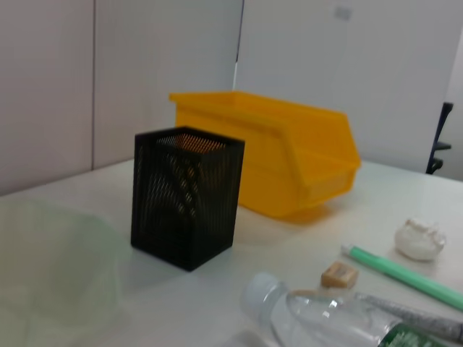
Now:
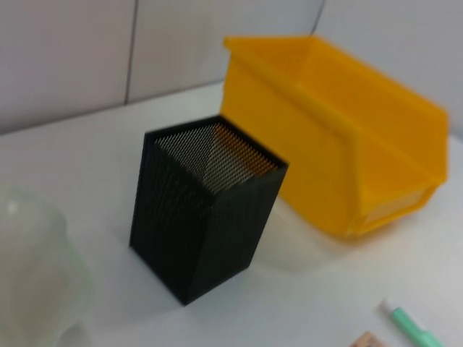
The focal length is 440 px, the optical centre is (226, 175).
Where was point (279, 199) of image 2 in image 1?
[241, 207]
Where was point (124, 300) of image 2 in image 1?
[139, 275]
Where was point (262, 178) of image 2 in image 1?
[229, 150]
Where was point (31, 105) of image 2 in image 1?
[16, 173]
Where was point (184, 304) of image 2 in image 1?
[189, 271]
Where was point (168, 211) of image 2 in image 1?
[163, 191]
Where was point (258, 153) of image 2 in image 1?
[220, 145]
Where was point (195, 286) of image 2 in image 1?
[195, 250]
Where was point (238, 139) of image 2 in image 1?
[202, 141]
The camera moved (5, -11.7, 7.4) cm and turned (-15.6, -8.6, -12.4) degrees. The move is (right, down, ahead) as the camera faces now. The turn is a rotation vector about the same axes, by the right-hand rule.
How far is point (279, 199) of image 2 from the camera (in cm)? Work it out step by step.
Same point in image 1: (241, 207)
Lens distortion: small
Corrected for the turn = (241, 207) rotated by (15.6, 8.6, 12.4) degrees = (314, 96)
Shift in y = 96 − 199 = -103 px
Pixels from centre = 96 − 175 = -79 px
Depth = (focal length × move down − pixels from centre × move ahead) ÷ shift = (440 × (-11.7) − (-79) × 7.4) ÷ (-103) = (-5148 − (-584.6)) ÷ (-103) = -4563.4 ÷ (-103) = 44.3 cm
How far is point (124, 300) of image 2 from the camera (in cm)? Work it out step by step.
Same point in image 1: (139, 275)
Lens distortion: small
Corrected for the turn = (139, 275) rotated by (15.6, 8.6, 12.4) degrees = (201, 140)
Shift in y = 140 − 300 = -160 px
Pixels from centre = 140 − 175 = -35 px
Depth = (focal length × move down − pixels from centre × move ahead) ÷ shift = (440 × (-11.7) − (-35) × 7.4) ÷ (-160) = (-5148 − (-259)) ÷ (-160) = -4889 ÷ (-160) = 30.6 cm
